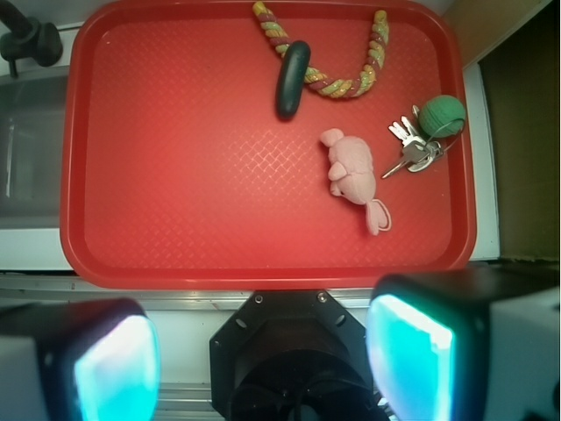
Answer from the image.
(1) What depth does the camera see the green crocheted ball near (441, 116) at (millimeters)? A rough figure will do.
Solution: 259 millimetres
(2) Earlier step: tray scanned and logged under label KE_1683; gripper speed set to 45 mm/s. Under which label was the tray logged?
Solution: KE_1683
(3) Checking: how far is the pink plush toy near (352, 170) from my camera right now (millimeters)? A rough figure will do.
Solution: 255 millimetres
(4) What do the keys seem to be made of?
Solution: Silvery metal
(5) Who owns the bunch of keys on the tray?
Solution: Can't tell from the photo
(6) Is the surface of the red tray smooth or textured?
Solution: Textured
